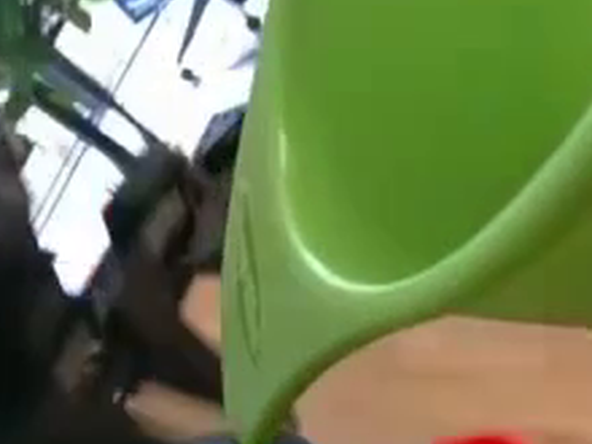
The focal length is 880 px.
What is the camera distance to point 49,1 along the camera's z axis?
50.8 cm

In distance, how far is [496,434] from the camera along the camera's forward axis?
438 millimetres

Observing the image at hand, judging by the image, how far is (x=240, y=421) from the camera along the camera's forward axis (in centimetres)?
10.3

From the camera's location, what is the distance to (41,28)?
511 mm

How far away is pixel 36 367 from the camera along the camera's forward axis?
28.2 centimetres

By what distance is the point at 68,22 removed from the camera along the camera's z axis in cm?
53.5

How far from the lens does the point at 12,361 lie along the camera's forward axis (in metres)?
0.28

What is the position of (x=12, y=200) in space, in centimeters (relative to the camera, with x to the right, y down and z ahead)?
(-9.5, -0.7, 28.4)

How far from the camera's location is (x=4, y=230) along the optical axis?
282mm

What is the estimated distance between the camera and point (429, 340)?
0.56 metres
